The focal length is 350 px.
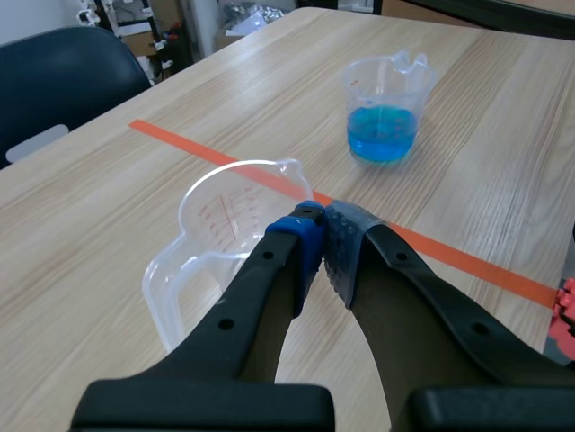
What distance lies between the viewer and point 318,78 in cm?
56.1

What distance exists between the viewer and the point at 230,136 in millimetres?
464

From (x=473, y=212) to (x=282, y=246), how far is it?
0.312 metres

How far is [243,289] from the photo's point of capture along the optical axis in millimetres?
72

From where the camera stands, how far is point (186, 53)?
218.3 cm

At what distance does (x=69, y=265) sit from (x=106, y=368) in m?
0.122

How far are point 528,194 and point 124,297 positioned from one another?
15.67 inches

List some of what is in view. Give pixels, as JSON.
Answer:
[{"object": "blue beaker", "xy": [385, 107]}, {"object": "empty beaker", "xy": [225, 221]}]

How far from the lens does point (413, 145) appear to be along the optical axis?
0.422 metres

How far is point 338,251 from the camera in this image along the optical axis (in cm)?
10.9

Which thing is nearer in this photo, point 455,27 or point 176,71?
point 455,27

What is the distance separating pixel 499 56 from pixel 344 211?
2.055 ft

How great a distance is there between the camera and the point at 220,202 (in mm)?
288

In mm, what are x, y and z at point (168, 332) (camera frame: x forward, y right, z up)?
(247, -86, -78)

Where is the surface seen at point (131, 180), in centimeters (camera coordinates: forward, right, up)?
(41.8, -18.9, 5.0)

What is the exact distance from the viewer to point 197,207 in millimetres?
270

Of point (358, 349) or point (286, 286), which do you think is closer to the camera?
point (286, 286)

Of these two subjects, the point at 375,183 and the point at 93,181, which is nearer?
the point at 375,183
